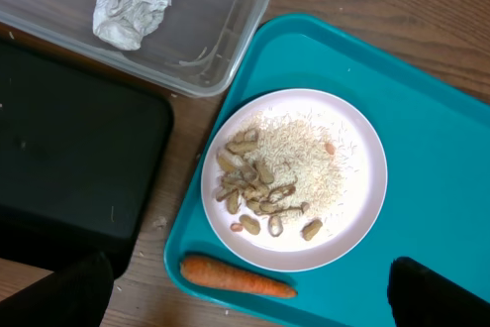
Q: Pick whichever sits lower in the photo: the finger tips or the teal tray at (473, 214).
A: The finger tips are lower in the photo.
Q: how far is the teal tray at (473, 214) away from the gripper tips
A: The distance separating the teal tray at (473, 214) from the fingertips is 37.5 centimeters.
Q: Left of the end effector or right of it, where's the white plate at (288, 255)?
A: Relative to the end effector, the white plate at (288, 255) falls on the right.
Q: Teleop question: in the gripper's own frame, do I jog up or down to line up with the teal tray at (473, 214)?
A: To aim directly at the teal tray at (473, 214), the end effector must shift, in its own frame, down.
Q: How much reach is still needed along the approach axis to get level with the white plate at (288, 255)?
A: The forward offset of the white plate at (288, 255) from the gripper's fingertips along the tool axis is 19.0 centimeters.
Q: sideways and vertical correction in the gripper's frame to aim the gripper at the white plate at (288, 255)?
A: In the gripper frame, pointing the fingers straight at the white plate at (288, 255) calls for a shift of 4.0 centimeters to the right and 17.3 centimeters down.
